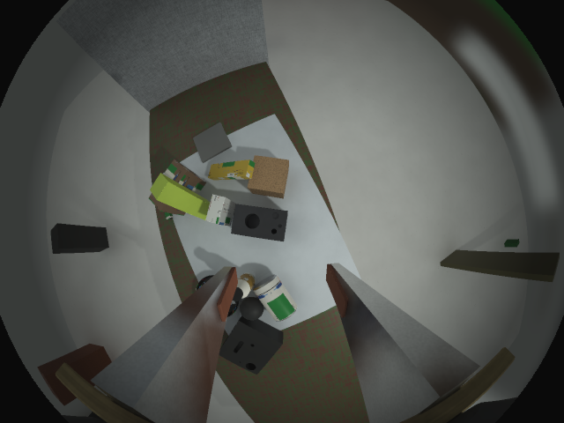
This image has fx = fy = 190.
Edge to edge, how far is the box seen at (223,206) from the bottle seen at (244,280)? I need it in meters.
0.139
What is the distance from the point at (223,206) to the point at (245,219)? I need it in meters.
0.062
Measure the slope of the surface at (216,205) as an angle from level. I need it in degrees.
0
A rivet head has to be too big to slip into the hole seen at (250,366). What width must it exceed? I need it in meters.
0.030
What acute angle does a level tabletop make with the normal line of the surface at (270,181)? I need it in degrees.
90
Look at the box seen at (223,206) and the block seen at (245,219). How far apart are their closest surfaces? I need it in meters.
0.021
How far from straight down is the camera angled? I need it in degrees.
7
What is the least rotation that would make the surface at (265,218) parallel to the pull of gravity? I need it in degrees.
90
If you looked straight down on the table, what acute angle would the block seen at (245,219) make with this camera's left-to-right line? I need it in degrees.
8
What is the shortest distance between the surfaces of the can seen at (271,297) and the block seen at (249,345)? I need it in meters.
0.044
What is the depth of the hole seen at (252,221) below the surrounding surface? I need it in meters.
0.036
